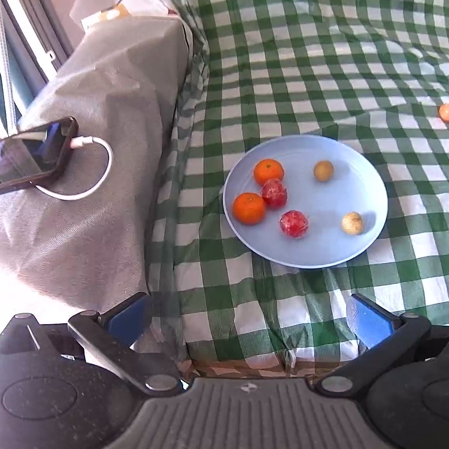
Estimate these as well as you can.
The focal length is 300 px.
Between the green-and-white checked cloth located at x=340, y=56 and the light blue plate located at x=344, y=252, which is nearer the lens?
The light blue plate
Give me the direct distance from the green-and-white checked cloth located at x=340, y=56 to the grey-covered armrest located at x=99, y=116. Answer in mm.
Approximately 491 mm
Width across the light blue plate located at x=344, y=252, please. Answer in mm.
Approximately 198 mm
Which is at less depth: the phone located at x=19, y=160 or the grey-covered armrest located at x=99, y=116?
The phone
